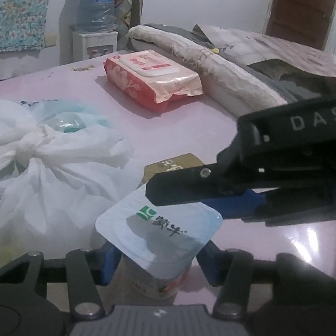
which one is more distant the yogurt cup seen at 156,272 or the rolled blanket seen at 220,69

rolled blanket

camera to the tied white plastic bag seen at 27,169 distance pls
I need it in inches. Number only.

5.7

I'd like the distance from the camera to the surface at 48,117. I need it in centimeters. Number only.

19.2

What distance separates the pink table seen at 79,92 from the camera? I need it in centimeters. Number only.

41.4

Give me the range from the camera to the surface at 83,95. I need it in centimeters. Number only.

40.8

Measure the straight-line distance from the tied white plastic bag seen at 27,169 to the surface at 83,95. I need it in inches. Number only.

11.8

